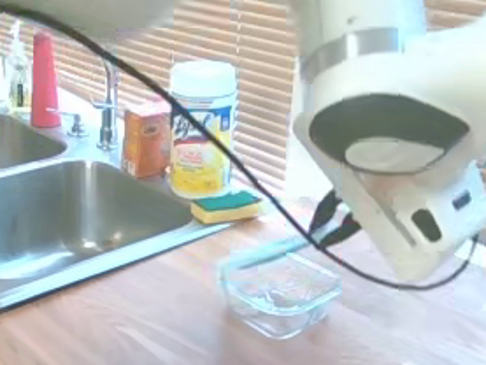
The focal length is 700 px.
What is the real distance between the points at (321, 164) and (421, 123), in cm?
21.9
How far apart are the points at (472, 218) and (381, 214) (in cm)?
8.3
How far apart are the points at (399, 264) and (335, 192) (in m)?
0.096
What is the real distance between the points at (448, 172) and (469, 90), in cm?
9.9
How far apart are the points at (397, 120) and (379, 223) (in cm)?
20.5
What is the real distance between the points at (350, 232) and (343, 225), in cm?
1.0
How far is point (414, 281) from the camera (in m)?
0.641
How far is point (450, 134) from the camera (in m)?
0.467
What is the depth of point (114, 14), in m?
0.331
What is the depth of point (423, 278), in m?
0.625
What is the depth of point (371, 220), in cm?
65.3
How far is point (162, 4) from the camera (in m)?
0.334
